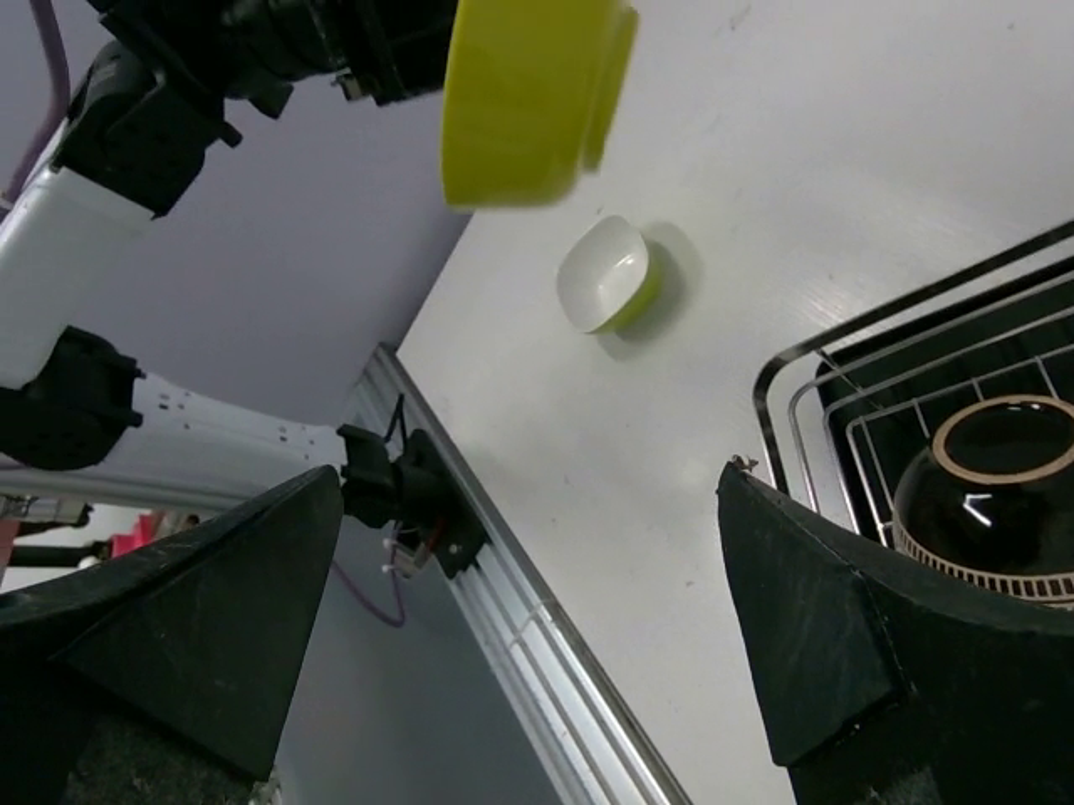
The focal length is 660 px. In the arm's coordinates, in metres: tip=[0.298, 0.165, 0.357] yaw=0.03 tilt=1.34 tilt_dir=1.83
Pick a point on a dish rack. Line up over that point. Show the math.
Dish rack: at (1016, 319)
Spot straight below the gripper: (967, 586)
Gap right in the picture ≈ 0.061 m
Gap up in the picture ≈ 0.135 m
Picture right, in the arm's axes = (cos(yaw), sin(yaw)) = (cos(0.03), sin(0.03)) = (1.000, 0.030)
Picture up, in the arm's axes = (-sin(yaw), cos(yaw)) = (-0.030, 1.000)
Move = gap right × picture right + gap up × picture up = 0.061 × (1.000, 0.030) + 0.135 × (-0.030, 1.000) = (0.057, 0.137) m
Target = tip + move = (0.298, 0.165) + (0.057, 0.137) = (0.355, 0.302) m
Distance to move = √(0.057² + 0.137²) = 0.148 m
Lined up before the move (within 0.02 m)? 0.148 ≥ 0.02, so no
